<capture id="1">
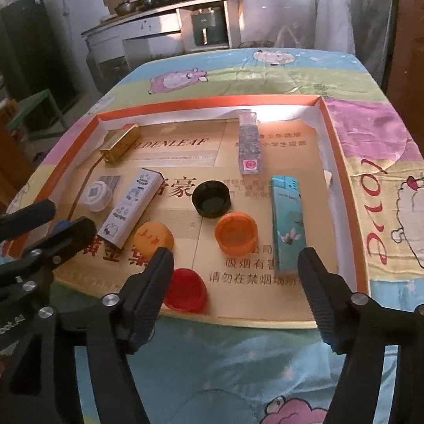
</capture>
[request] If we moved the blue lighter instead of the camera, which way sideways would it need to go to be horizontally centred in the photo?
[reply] Left.
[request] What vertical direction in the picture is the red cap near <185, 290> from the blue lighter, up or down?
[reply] Down.
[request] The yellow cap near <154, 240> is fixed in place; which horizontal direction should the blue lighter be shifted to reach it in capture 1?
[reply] Left.
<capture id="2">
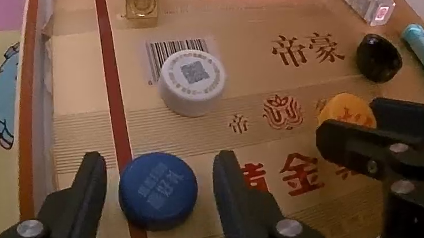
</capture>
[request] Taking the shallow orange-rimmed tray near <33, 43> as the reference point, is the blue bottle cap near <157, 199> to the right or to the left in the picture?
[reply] Right.
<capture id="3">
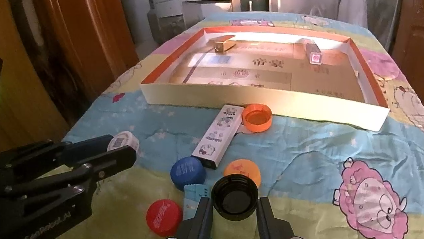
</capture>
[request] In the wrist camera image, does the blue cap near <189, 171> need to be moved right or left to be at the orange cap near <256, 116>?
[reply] Right.
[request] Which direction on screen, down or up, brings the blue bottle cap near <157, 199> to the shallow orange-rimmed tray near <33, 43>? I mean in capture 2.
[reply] Up.
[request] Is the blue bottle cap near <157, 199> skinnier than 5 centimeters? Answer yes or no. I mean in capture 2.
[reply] Yes.
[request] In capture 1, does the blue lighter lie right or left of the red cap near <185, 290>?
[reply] Right.
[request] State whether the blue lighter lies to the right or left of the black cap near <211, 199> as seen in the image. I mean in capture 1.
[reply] Right.
